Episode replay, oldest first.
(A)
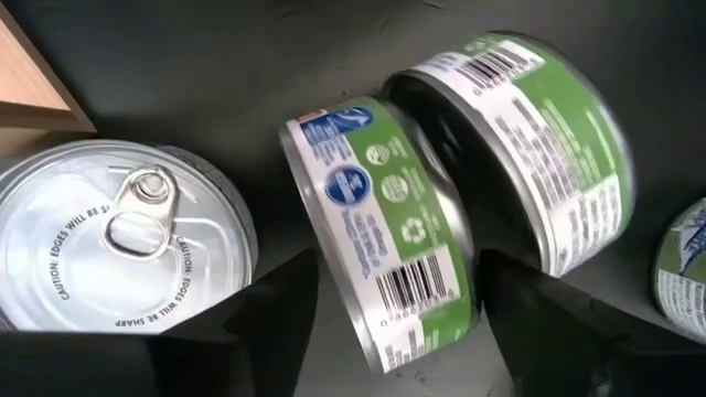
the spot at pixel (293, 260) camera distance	0.094 m
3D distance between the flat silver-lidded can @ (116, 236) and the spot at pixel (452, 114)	0.112 m
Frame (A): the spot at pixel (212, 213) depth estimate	0.122 m
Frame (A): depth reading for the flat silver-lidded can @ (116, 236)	0.117 m
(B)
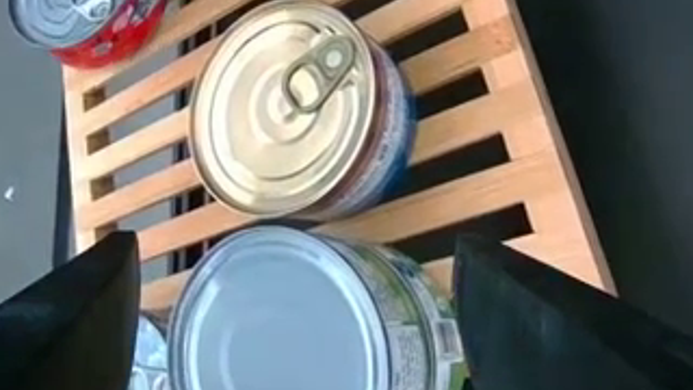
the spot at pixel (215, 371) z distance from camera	0.233 m
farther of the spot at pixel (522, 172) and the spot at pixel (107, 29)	the spot at pixel (107, 29)
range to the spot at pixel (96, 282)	0.081 m
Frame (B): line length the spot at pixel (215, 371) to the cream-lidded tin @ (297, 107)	0.099 m
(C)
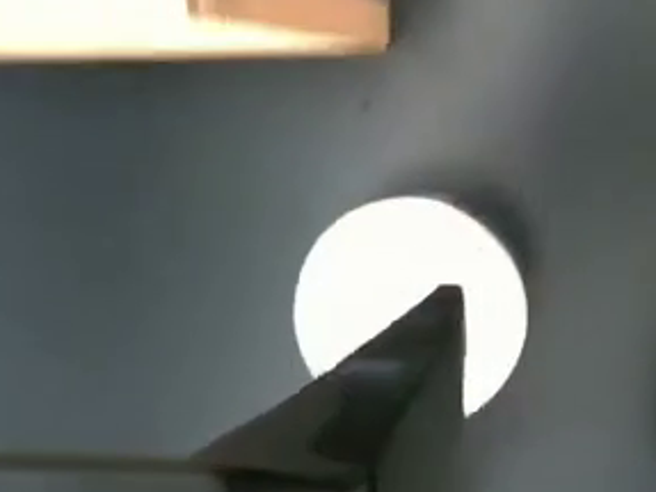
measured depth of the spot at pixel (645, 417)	0.306 m
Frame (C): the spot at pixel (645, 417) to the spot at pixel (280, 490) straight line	0.304 m
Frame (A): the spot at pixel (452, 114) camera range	0.089 m
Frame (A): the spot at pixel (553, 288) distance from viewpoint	0.077 m
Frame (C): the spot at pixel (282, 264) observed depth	0.336 m
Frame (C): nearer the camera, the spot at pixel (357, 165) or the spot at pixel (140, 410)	the spot at pixel (357, 165)
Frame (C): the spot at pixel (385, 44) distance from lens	0.292 m
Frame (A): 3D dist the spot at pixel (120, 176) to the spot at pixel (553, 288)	0.127 m
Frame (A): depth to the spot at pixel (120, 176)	0.114 m
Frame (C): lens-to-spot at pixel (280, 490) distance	0.043 m
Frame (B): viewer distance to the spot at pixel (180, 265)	0.340 m
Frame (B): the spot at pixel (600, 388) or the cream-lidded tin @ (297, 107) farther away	the cream-lidded tin @ (297, 107)
